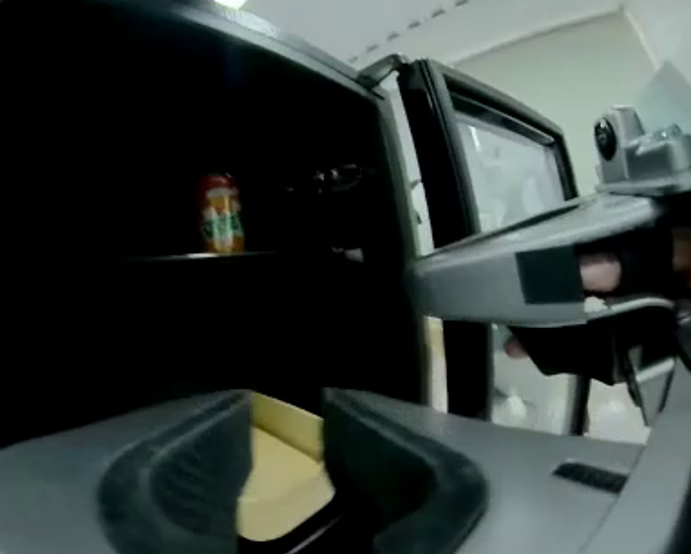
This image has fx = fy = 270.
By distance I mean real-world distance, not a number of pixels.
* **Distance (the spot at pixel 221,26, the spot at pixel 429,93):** 7.3 inches.
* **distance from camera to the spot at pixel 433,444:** 2.5 inches.
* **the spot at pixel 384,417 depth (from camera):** 3.1 inches.
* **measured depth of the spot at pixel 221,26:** 5.2 inches.
